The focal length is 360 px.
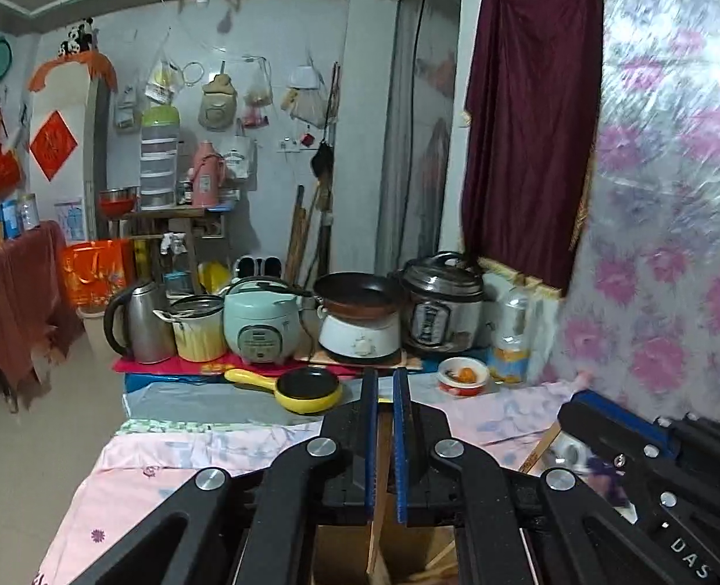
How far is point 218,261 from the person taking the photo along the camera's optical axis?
2.161 metres

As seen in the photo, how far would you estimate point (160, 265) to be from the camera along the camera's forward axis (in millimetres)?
1833

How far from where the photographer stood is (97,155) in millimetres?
1754

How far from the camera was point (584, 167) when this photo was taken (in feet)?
2.009

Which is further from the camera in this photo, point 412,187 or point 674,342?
point 412,187

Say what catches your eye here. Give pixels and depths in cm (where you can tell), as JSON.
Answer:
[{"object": "rice cooker", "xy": [262, 319], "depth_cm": 87.2}, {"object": "yellow pan", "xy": [308, 388], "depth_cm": 77.5}, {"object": "burner", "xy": [360, 340], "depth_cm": 91.4}, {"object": "kettle", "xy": [142, 322], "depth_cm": 85.2}, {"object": "wooden chopstick", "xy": [377, 508]}, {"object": "pressure cooker", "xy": [441, 302], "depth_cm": 94.5}]

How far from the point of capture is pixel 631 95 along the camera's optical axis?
17.99 inches

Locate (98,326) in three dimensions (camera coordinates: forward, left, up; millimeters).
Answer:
(1532, 1403, -182)

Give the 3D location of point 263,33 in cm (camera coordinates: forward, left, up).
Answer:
(185.5, 67.4, 169.9)

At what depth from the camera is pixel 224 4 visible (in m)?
1.703

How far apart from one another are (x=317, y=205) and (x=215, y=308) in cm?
153.2

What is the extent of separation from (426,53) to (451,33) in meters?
0.280

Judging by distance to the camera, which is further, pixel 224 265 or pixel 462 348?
pixel 224 265

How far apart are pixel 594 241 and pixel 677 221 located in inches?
8.17

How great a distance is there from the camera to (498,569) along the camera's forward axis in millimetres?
44

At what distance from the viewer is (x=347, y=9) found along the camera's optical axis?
6.108ft

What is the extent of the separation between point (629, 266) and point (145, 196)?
2.198 meters

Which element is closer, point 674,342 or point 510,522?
point 510,522
